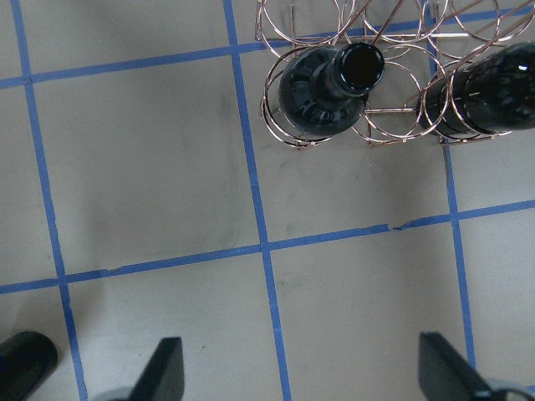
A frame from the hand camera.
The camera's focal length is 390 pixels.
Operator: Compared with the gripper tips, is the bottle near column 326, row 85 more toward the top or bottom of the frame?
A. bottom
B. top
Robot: B
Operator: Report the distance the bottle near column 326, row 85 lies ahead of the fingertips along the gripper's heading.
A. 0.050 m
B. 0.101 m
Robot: B
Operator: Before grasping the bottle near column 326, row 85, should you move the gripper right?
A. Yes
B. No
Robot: A
